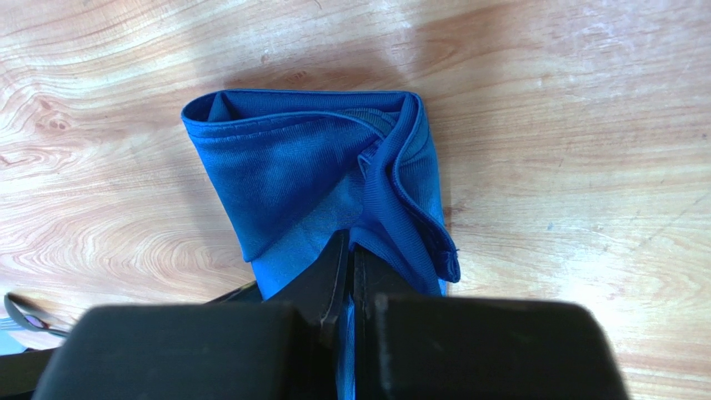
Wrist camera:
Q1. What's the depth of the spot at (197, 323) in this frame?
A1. 1.3 in.

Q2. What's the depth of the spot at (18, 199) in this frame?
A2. 9.5 in.

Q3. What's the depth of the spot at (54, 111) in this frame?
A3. 6.9 in.

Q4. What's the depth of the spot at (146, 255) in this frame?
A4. 9.1 in.

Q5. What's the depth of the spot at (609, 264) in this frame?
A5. 5.0 in.

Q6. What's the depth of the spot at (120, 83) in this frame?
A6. 5.9 in.

